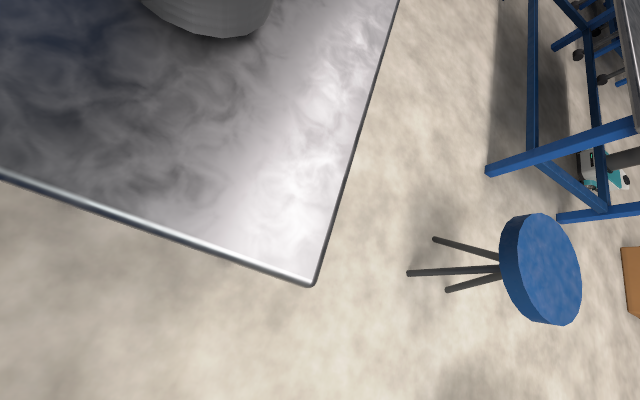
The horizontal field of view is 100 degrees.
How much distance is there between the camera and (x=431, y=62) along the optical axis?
2092 millimetres

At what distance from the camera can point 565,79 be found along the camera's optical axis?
3149 mm

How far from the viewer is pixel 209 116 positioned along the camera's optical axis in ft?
1.374

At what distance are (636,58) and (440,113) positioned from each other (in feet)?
3.237

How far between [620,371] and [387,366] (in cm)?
243.8

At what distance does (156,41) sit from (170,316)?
3.168 feet

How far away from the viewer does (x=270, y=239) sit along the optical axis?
41.7 centimetres

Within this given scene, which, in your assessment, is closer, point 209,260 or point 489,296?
point 209,260

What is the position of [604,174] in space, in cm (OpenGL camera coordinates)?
(231.4, 20.7, -220.2)

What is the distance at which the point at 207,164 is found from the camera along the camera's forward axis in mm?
401

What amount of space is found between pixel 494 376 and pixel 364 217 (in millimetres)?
1285

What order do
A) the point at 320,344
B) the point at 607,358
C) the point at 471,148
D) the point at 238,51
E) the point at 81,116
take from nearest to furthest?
the point at 81,116
the point at 238,51
the point at 320,344
the point at 471,148
the point at 607,358

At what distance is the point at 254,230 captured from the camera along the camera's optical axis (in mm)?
410

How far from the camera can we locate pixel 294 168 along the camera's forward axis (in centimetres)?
46.2

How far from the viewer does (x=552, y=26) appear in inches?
131.61

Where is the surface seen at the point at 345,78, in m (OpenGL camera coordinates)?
(0.053, 0.250, -0.558)

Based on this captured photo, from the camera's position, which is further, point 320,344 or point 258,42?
point 320,344

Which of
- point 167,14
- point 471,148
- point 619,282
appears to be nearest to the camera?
point 167,14

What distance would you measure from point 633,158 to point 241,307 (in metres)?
3.396

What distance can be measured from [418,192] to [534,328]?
1.321m

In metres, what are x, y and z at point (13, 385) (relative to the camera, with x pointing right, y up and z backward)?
(-0.922, -0.558, -0.815)

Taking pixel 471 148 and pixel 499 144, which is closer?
pixel 471 148

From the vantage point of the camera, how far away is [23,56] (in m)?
0.335
